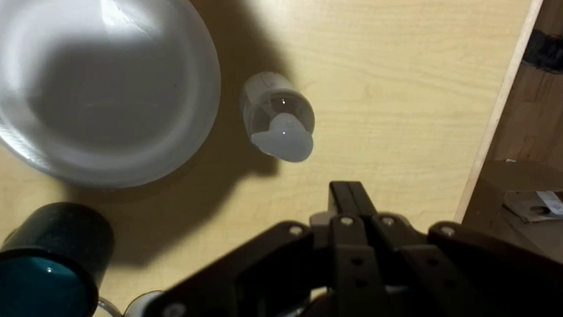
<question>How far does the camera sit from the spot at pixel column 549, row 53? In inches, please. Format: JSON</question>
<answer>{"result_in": 50.2}</answer>
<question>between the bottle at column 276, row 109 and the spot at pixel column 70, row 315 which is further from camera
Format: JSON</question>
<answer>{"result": "spot at pixel column 70, row 315"}</answer>
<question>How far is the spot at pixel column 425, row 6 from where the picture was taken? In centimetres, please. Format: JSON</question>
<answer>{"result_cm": 38.6}</answer>
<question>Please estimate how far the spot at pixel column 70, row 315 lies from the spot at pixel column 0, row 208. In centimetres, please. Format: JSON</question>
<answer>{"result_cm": 14.1}</answer>
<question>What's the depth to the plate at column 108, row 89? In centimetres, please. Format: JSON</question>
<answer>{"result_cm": 34.9}</answer>
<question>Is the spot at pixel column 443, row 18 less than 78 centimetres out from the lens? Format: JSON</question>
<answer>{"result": true}</answer>
